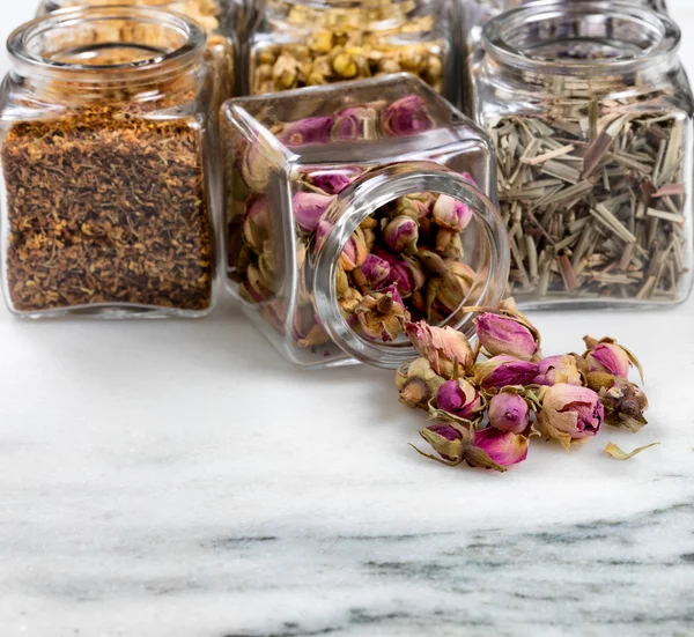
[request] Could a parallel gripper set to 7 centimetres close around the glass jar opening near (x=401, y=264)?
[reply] Yes.
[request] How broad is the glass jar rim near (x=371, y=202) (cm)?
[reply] About 4.6 centimetres.
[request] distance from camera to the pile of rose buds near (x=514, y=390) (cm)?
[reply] About 42.1 centimetres.
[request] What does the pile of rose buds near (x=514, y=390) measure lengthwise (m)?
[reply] About 0.055 metres.
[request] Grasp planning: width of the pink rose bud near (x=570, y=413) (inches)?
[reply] About 0.5 inches.
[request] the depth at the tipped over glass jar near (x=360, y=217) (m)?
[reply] About 0.435 metres.
